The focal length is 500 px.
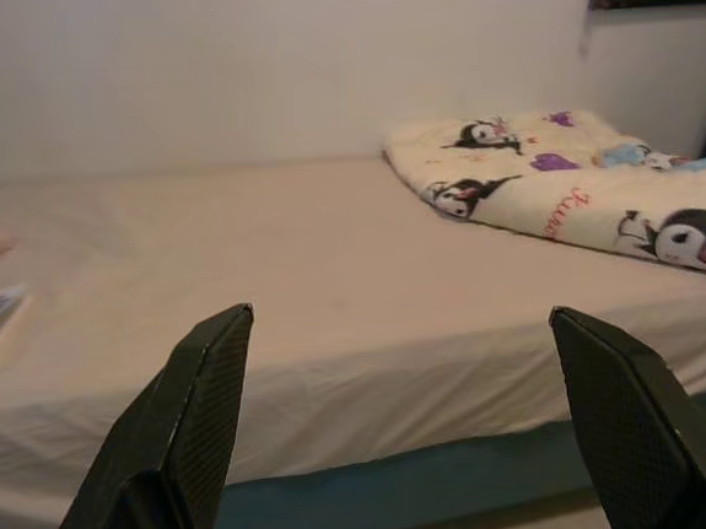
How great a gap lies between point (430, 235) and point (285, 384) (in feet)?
1.45

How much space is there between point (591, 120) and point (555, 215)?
0.62m

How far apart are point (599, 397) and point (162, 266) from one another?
87.5 centimetres

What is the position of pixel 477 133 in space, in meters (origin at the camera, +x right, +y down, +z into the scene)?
(0.324, -0.343, 1.300)

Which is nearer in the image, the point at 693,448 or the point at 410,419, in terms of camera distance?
the point at 693,448

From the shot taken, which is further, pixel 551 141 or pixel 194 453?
pixel 551 141

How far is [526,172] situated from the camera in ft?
3.45

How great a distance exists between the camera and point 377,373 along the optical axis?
0.65m

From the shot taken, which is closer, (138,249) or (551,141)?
(138,249)

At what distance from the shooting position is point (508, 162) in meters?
1.14

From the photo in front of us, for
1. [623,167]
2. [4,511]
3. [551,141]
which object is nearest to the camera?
[4,511]

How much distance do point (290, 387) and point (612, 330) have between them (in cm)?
57.3

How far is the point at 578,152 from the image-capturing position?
116.0 cm

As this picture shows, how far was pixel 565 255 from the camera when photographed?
2.759 ft

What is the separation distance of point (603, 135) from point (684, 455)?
1.39 metres

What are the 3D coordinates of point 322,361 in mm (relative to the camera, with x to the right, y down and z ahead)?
(-40, 125, 650)

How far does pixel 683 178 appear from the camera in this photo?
2.864 ft

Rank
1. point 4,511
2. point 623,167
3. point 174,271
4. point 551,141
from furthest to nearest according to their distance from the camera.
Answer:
point 551,141 → point 623,167 → point 174,271 → point 4,511

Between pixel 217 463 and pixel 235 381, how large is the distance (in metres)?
0.02

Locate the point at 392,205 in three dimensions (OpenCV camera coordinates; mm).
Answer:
(85, -127, 1079)

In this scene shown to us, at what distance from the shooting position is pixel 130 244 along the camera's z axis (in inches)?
37.45

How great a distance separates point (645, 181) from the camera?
0.87m

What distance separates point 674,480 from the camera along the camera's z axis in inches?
2.70
